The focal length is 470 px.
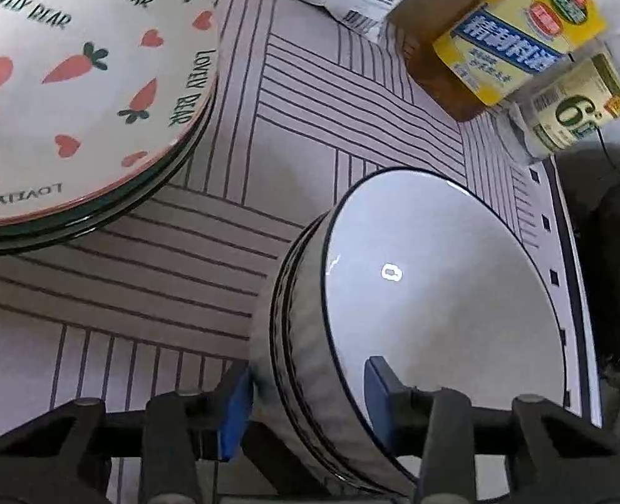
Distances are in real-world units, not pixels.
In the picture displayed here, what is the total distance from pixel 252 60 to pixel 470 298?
7.72 inches

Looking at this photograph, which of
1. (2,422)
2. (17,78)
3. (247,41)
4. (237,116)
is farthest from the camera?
(247,41)

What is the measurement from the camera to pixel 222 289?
216mm

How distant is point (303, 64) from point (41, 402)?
0.259m

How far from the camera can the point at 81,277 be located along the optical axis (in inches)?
7.13

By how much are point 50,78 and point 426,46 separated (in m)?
0.302

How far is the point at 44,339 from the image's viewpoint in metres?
0.164

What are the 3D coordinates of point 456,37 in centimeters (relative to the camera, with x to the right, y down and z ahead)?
(11.7, -17.1, 33.4)

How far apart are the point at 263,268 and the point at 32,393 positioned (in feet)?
0.409

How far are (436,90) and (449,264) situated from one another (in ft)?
0.789

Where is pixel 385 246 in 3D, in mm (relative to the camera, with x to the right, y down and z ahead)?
(30, -2, 187)

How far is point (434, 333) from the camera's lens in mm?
189

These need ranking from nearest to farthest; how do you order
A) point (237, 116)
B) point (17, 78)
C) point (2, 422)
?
1. point (2, 422)
2. point (17, 78)
3. point (237, 116)

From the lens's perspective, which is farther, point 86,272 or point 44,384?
point 86,272

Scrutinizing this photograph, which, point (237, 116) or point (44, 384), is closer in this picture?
point (44, 384)

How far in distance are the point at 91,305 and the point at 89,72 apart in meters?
0.105

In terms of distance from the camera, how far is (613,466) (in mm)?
61

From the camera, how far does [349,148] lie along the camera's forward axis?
0.976ft

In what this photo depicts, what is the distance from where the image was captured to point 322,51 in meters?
0.320

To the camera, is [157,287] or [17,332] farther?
[157,287]

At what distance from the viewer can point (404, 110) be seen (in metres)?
0.347

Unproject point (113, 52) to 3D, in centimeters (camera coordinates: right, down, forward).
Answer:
(-9.4, -9.7, 19.7)

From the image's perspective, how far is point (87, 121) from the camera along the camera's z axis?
18.0 cm
